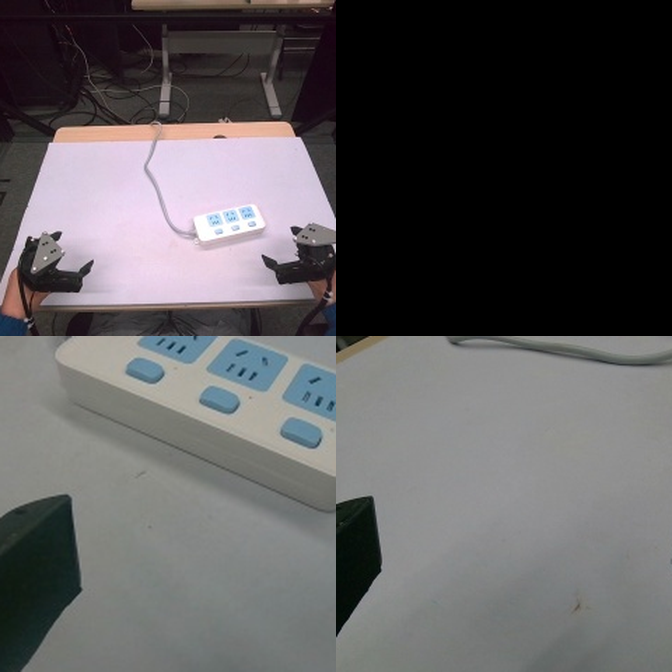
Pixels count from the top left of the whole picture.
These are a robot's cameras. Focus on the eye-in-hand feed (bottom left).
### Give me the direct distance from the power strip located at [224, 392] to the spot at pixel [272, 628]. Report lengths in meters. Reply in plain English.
Measured point to point, the power strip located at [224, 392] and the spot at pixel [272, 628] are 0.109 meters apart.

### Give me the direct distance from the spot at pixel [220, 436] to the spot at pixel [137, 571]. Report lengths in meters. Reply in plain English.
Measured point to point, the spot at pixel [220, 436] and the spot at pixel [137, 571] are 0.070 meters apart.

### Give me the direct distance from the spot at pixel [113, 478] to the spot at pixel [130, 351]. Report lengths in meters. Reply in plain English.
Measured point to point, the spot at pixel [113, 478] and the spot at pixel [130, 351] are 0.068 meters apart.

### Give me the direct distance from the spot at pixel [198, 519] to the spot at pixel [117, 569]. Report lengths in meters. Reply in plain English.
Measured point to point, the spot at pixel [198, 519] and the spot at pixel [117, 569] are 0.042 meters apart.

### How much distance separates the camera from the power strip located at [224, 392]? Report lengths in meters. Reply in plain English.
The camera is separated from the power strip located at [224, 392] by 0.189 meters.

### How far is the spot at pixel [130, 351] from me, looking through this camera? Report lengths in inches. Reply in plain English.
Relative to the camera, the spot at pixel [130, 351] sits at a depth of 8.4 inches.

